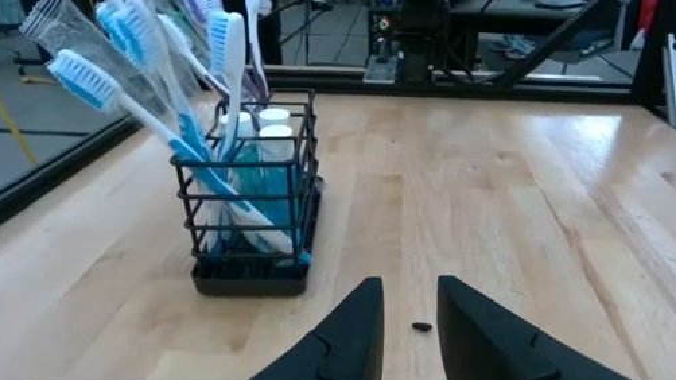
depth check: the point at x=609, y=244 beyond the point at x=264, y=192? yes
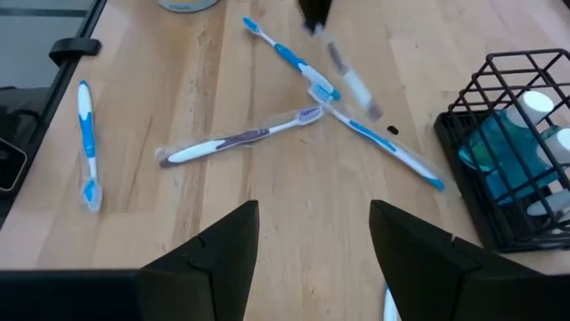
depth check: the point at x=114, y=82 beyond the point at x=524, y=107? yes
